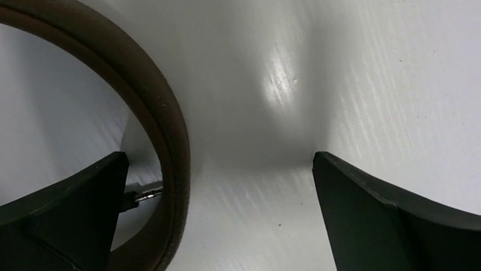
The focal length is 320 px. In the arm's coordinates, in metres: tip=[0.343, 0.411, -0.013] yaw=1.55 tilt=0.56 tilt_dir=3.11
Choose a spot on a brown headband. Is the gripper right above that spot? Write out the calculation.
Brown headband: at (27, 6)
Going straight down, the gripper lands at: (219, 154)
Gap right in the image ≈ -0.060 m
Gap up in the image ≈ 0.066 m
Image right, in the arm's axes = (cos(yaw), sin(yaw)) = (cos(1.55), sin(1.55)) = (0.021, 1.000)
Image up, in the arm's axes = (-sin(yaw), cos(yaw)) = (-1.000, 0.021)
Move = gap right × image right + gap up × image up = -0.060 × (0.021, 1.000) + 0.066 × (-1.000, 0.021) = (-0.067, -0.059) m
Goal = tip + move = (0.343, 0.411) + (-0.067, -0.059) = (0.276, 0.352) m
Length of the move = √((-0.067)² + (-0.059)²) = 0.089 m
Lined up (within 0.02 m)? 0.089 ≥ 0.02, so no
